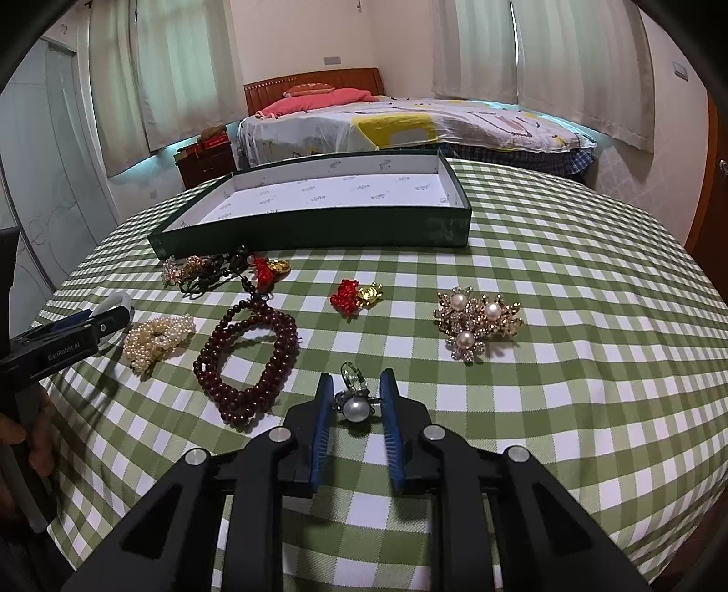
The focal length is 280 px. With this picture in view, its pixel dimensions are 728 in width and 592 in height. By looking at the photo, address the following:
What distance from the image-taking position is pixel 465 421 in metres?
0.112

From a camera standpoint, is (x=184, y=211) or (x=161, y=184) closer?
(x=184, y=211)

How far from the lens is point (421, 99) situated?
1.839 metres

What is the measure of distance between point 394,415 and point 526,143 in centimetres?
108.1

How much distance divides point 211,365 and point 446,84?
2322mm

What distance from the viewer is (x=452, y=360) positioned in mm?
137

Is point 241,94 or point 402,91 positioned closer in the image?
point 241,94

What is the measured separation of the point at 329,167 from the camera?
1.208 feet

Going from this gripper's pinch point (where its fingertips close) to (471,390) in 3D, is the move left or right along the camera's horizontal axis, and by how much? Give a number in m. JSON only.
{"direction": "right", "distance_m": 0.055}

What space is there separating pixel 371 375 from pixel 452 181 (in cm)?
22.0

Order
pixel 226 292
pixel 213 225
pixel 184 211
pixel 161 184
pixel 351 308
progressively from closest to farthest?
pixel 351 308 → pixel 226 292 → pixel 213 225 → pixel 184 211 → pixel 161 184

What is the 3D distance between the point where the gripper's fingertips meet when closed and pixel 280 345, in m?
0.048

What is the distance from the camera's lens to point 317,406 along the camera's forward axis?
9.0cm

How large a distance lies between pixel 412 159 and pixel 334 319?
0.962 ft

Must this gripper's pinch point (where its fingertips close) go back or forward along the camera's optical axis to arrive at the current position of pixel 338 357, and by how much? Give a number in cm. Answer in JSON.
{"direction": "forward", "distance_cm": 1.9}

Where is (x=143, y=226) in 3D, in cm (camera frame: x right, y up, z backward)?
(-41.6, 17.1, -41.4)

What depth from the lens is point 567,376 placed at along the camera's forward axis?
11.5 cm

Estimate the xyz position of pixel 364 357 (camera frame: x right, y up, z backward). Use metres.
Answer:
(0.005, -0.023, -0.146)

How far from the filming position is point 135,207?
183.8 cm

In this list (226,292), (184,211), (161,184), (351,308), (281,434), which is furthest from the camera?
(161,184)

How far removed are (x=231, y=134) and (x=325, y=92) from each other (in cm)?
86.6

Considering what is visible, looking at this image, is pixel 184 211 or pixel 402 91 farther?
pixel 402 91

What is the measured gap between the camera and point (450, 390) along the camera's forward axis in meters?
0.125

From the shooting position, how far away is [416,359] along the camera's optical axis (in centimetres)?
14.1

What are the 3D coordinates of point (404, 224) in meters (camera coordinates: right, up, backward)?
(0.038, 0.067, -0.202)

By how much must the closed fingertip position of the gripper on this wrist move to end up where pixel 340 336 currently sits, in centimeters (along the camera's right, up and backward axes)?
(-0.9, 2.3, -2.9)

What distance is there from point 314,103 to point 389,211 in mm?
2122
